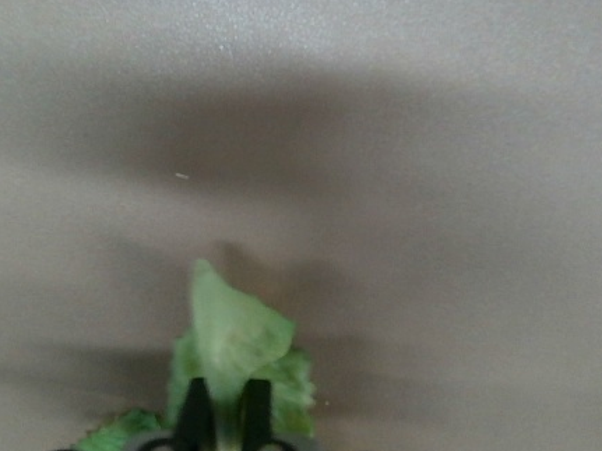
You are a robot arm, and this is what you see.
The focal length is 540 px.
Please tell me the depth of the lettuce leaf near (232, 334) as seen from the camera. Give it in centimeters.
~14.9 centimeters
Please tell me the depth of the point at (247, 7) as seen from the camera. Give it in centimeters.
~14.4 centimeters
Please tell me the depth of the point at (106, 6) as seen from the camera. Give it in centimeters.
~14.3 centimeters
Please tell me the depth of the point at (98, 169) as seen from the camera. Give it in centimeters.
~15.5 centimeters
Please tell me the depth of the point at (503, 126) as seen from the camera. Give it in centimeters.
~15.5 centimeters
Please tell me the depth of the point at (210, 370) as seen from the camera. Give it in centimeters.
~14.7 centimeters
